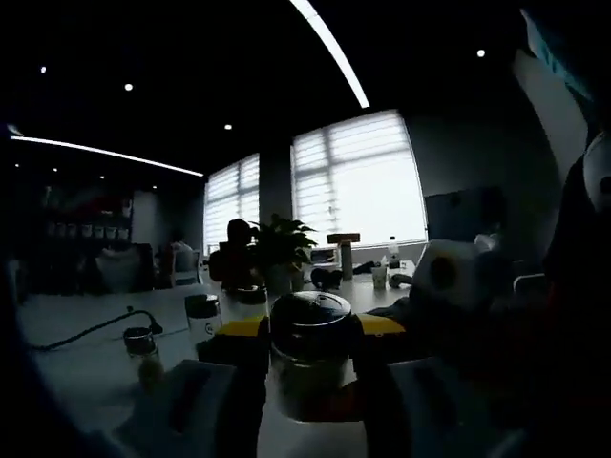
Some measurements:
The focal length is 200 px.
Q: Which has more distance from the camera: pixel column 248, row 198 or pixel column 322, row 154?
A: pixel column 248, row 198
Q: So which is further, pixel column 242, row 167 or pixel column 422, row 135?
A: pixel column 242, row 167
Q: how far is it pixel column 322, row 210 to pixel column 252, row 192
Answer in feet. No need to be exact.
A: 4
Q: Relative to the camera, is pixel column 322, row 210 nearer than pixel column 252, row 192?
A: Yep.
